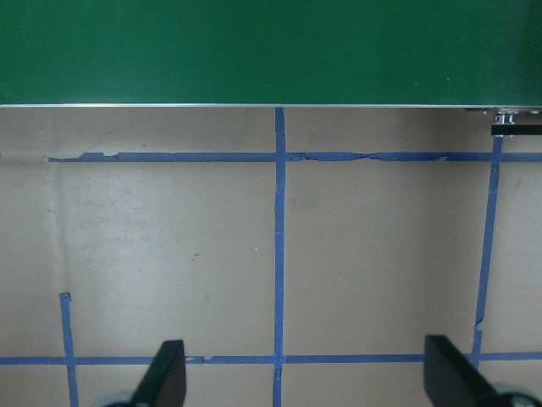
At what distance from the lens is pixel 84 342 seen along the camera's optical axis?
46.2 centimetres

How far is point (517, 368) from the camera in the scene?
0.480 m

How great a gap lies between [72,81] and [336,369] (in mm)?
419

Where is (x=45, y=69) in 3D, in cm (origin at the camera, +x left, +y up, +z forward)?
(19.9, 11.5, 33.8)

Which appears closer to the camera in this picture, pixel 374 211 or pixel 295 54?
pixel 295 54

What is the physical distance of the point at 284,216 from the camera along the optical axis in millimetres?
442

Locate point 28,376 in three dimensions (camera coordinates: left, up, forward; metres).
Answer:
(0.296, -0.208, 0.468)

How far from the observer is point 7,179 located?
428 millimetres

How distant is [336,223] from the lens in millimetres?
444

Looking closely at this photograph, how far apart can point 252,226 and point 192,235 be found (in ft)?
0.225

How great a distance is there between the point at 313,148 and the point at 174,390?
33.3 centimetres

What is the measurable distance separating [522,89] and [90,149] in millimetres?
432

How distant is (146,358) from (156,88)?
0.315 meters

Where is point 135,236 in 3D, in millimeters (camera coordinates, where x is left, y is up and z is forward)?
(157, -37, 442)

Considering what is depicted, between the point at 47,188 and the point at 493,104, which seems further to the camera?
the point at 47,188

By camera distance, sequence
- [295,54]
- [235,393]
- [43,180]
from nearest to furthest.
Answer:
[295,54] < [43,180] < [235,393]

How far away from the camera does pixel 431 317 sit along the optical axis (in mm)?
466

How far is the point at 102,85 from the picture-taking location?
0.341 m

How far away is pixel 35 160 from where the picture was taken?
1.395ft

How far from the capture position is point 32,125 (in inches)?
16.48

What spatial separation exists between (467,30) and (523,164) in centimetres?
18.1

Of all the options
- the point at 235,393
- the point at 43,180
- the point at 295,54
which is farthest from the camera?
the point at 235,393
